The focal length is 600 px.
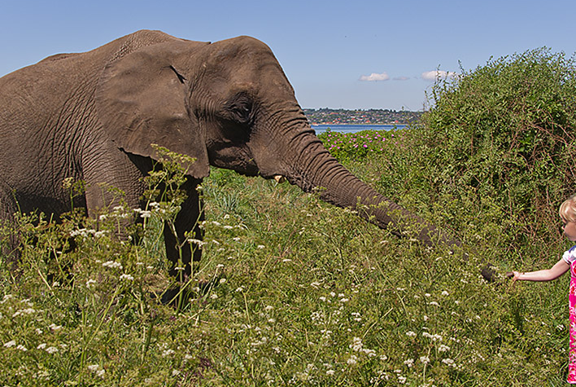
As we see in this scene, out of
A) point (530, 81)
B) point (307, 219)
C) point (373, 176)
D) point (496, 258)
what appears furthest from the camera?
point (373, 176)

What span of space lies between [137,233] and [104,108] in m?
1.93

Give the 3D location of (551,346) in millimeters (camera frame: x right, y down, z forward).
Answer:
(1914, 1113, 4358)

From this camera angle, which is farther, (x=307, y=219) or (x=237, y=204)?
(x=237, y=204)

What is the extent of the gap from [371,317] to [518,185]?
3.81m

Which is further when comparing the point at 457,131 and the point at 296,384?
the point at 457,131

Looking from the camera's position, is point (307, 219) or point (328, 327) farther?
point (307, 219)

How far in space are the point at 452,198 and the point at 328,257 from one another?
83.6 inches

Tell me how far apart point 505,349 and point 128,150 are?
304 cm

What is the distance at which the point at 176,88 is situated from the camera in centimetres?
474

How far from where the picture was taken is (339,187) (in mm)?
4523

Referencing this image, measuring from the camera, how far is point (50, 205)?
5404 millimetres

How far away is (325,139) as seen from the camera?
51.3 feet

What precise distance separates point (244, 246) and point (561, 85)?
4.05m

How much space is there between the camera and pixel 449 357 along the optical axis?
3.27 meters

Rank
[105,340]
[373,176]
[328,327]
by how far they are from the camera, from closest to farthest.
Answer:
[105,340], [328,327], [373,176]

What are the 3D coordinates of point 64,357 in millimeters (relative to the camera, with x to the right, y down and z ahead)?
(-973, 712, 2615)

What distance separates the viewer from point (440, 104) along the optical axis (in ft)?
24.4

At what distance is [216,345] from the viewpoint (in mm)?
2686

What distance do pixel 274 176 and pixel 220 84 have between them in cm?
81

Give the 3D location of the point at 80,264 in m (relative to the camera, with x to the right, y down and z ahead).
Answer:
(-1.05, 0.36, 3.02)

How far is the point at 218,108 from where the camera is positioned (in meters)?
4.58

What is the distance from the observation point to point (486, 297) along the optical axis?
345 centimetres
